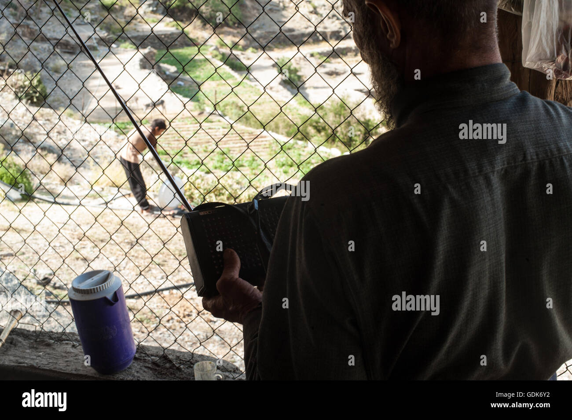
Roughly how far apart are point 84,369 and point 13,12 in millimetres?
18625

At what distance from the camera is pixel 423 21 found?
0.73 meters

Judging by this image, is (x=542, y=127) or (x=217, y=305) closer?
(x=542, y=127)

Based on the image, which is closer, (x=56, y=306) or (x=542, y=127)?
(x=542, y=127)

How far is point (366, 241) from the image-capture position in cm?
71

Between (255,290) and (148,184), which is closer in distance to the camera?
(255,290)

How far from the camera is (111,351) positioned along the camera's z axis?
5.85ft

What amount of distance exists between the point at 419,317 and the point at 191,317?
12.6 ft

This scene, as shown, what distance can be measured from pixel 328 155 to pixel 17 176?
6.42 meters

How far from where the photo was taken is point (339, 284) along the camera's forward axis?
2.38ft

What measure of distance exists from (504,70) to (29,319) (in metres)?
2.75

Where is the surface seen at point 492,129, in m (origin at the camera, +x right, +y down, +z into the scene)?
(0.31, -0.12, 0.71)

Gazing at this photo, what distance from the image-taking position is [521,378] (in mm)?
895

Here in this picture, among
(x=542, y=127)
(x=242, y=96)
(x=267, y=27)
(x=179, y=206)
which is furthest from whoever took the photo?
(x=267, y=27)

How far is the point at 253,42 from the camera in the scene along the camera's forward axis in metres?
22.8

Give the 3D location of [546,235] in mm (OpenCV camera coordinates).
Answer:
(421, 42, 755)

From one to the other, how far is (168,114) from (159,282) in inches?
410

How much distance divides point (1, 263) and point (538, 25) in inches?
166

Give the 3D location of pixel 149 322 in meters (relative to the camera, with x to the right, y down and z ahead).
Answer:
(-1.20, 0.99, 4.10)

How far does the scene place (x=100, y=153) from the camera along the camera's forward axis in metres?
10.3

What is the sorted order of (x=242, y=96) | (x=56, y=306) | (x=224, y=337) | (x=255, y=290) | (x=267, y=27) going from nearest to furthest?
(x=255, y=290) → (x=56, y=306) → (x=224, y=337) → (x=242, y=96) → (x=267, y=27)

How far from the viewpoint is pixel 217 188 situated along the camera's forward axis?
8203 mm

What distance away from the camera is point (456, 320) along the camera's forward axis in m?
0.74
